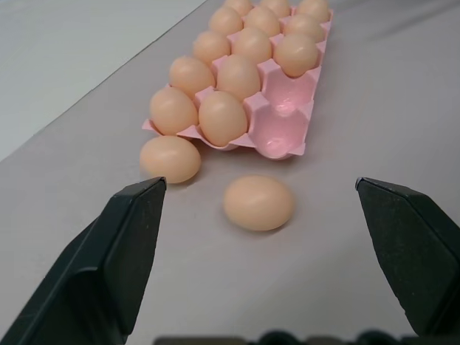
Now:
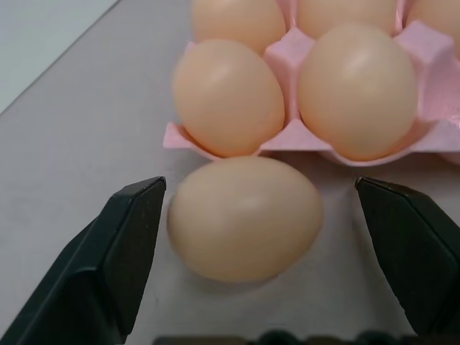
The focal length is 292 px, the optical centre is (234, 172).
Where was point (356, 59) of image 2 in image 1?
[213, 106]
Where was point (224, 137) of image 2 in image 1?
[166, 127]
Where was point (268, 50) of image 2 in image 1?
[195, 94]
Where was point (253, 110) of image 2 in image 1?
[177, 118]
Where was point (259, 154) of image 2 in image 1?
[177, 136]
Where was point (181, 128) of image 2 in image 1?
[151, 121]
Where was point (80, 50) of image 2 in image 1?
[121, 72]
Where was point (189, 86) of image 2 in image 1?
[156, 106]
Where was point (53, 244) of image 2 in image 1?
[92, 162]
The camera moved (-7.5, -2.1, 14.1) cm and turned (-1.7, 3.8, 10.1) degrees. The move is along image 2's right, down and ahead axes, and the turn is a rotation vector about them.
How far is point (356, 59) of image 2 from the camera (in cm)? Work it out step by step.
Match in image 1: (213, 106)
Lens distortion: small
Without the rotation = (213, 106) rotated by (1.7, -3.8, -10.1) degrees = (181, 103)
Disparity in x = 181 − 356 = -175 px
Pixels from centre = 181 − 234 = -53 px
Depth = (focal length × move right − pixels from centre × move ahead) / disparity = (292 × (-7.5) − (-53) × 14.1) / (-175) = (-2190 − (-747.3)) / (-175) = -1442.7 / (-175) = 8.2 cm
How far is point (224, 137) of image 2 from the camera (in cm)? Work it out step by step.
Match in image 1: (166, 127)
Lens distortion: small
Without the rotation = (166, 127) rotated by (1.7, -3.8, -10.1) degrees = (137, 132)
Disparity in x = 137 − 224 = -87 px
Pixels from centre = 137 − 234 = -97 px
Depth = (focal length × move right − pixels from centre × move ahead) / disparity = (292 × (-7.5) − (-97) × 14.1) / (-87) = (-2190 − (-1367.7)) / (-87) = -822.3 / (-87) = 9.5 cm
